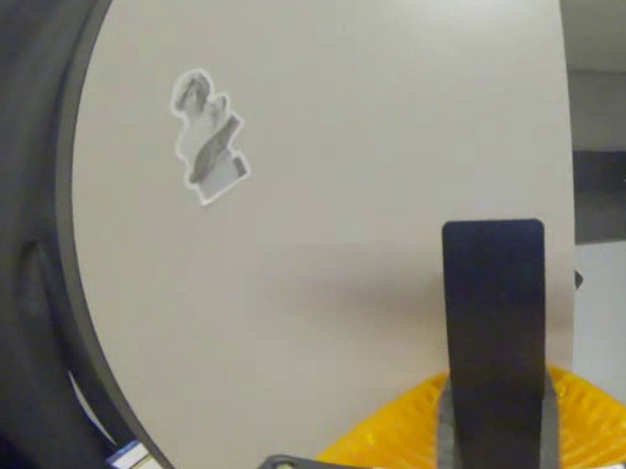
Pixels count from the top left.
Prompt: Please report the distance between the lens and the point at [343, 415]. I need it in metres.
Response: ~0.169 m

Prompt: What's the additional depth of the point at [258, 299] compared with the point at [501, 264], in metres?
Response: ~0.069 m

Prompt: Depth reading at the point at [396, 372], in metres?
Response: ~0.158 m

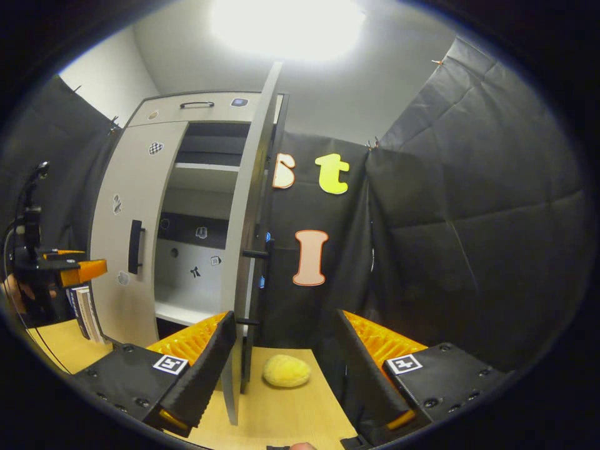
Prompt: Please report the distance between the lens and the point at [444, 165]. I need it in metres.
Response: ~0.154 m

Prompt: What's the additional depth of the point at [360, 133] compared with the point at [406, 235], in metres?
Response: ~0.228 m

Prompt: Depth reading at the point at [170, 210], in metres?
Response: ~0.216 m

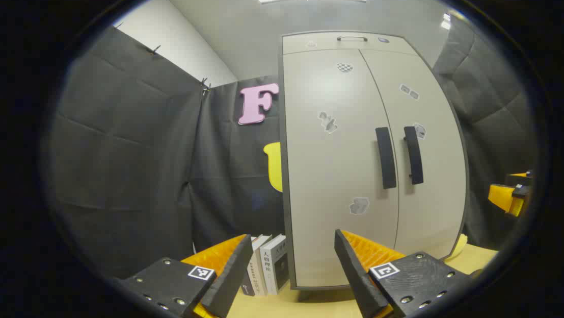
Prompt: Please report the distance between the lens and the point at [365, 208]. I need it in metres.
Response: ~0.325 m

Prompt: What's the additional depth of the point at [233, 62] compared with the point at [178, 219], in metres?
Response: ~1.402 m

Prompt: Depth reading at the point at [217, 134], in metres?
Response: ~1.109 m

